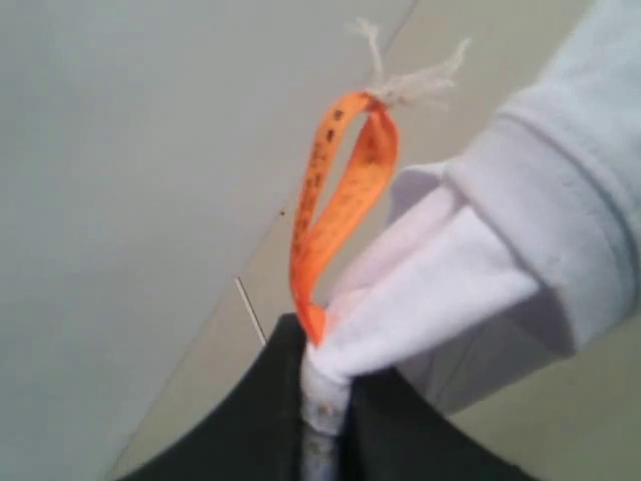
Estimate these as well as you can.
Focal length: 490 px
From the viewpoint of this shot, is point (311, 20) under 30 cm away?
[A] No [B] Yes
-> A
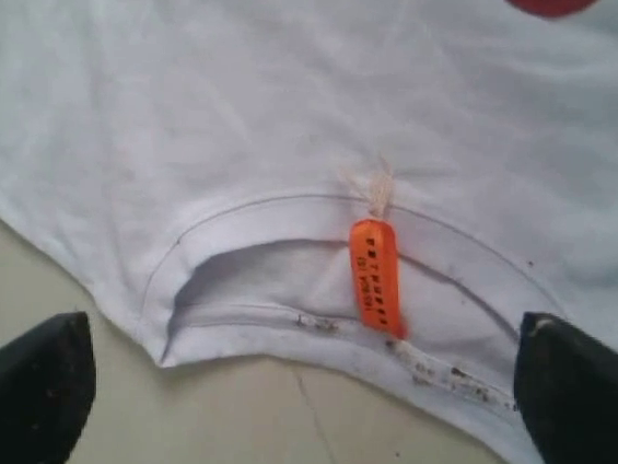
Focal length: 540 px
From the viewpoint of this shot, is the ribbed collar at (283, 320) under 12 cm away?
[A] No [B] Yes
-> A
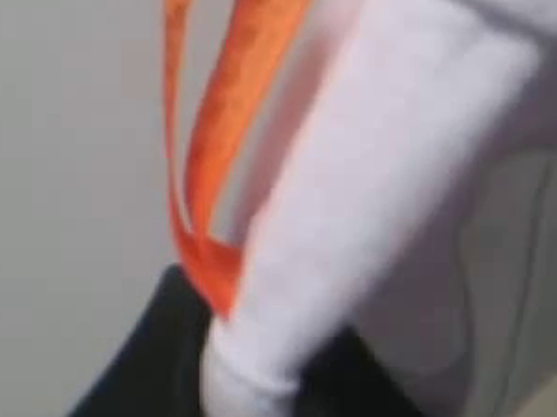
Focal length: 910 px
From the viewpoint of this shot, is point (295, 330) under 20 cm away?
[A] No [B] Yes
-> B
